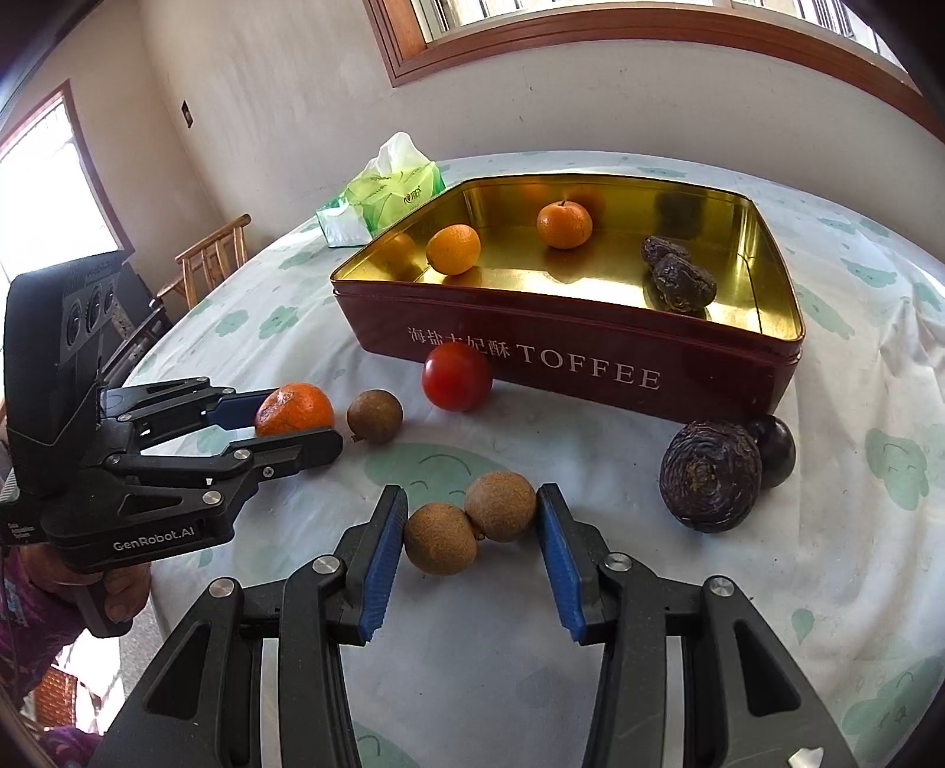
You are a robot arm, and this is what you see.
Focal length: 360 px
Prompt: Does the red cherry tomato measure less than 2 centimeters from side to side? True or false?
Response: False.

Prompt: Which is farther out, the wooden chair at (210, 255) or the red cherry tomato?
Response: The wooden chair.

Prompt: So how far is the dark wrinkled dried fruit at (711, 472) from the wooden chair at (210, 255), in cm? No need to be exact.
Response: 147 centimeters.

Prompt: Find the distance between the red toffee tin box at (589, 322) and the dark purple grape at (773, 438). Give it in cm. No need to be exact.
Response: 8 centimeters.

